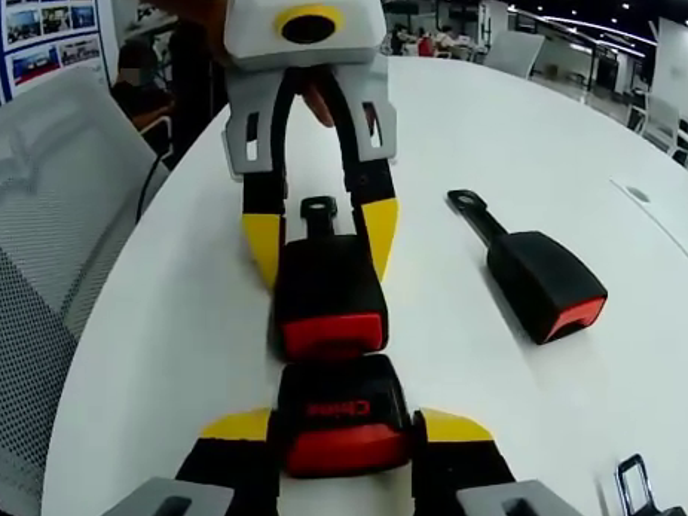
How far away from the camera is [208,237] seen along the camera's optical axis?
0.230 meters

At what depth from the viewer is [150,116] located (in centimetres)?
139.9

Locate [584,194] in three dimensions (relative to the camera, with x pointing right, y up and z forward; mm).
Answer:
(276, 77, 277)

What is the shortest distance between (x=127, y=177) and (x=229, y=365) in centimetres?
32.7

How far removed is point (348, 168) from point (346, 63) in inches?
2.40

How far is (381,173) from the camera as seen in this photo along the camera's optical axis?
0.172 meters

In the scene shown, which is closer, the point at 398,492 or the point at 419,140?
the point at 398,492

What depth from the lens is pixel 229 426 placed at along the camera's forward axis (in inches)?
3.36

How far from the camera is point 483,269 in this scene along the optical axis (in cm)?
19.0

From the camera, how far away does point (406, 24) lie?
175.62 inches

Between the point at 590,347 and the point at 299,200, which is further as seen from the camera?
the point at 299,200

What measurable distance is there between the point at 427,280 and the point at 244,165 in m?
0.125

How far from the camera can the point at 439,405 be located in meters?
0.124

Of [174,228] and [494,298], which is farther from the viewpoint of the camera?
[174,228]

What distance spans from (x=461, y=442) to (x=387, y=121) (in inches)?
6.27

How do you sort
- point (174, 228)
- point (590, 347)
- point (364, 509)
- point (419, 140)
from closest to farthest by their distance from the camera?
point (364, 509) < point (590, 347) < point (174, 228) < point (419, 140)

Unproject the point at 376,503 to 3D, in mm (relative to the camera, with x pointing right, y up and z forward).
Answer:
(14, -93, 93)

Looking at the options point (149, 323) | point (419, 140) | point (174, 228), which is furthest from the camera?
point (419, 140)

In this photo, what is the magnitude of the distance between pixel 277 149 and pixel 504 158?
0.297 m

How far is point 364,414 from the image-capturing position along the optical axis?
0.102 metres

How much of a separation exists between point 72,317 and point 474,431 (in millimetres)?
395

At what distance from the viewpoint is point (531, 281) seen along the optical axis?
14.5 centimetres

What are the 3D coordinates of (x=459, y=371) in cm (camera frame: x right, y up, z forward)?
(5.6, -5.4, 13.7)
